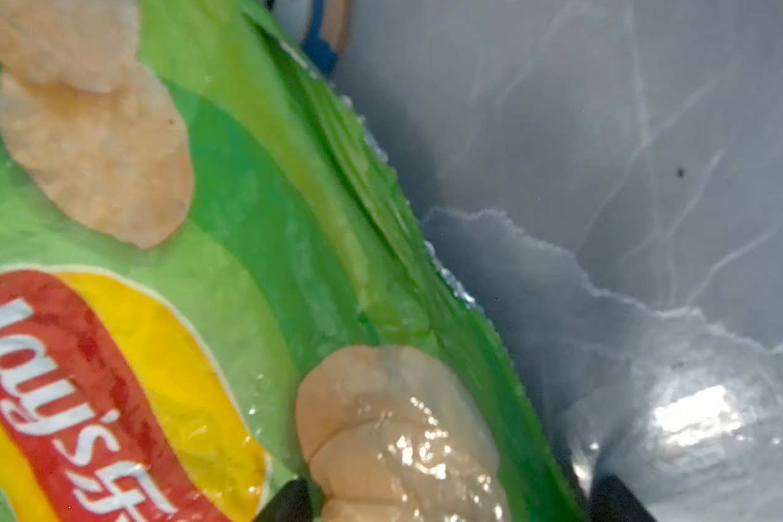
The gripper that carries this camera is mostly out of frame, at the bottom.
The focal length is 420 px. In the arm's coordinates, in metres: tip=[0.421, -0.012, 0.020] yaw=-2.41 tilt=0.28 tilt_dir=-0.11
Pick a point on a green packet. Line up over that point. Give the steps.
Green packet: pixel (86, 372)
Spot straight below the gripper: (446, 499)
Offset right in the image ≈ -0.070 m
Offset up in the image ≈ 0.031 m
Image right, in the arm's axes = (cos(yaw), sin(yaw)) = (cos(-2.41), sin(-2.41)) = (-0.744, -0.668)
Image up, in the arm's axes = (-sin(yaw), cos(yaw)) = (0.668, -0.744)
Move = offset right × image right + offset up × image up = -0.070 × (-0.744, -0.668) + 0.031 × (0.668, -0.744) = (0.073, 0.024) m
New position = tip + move = (0.421, -0.012) + (0.073, 0.024) = (0.494, 0.012) m
Length of the move = √(0.073² + 0.024²) = 0.077 m
Lined up before the move (within 0.02 m)? 0.077 ≥ 0.02, so no
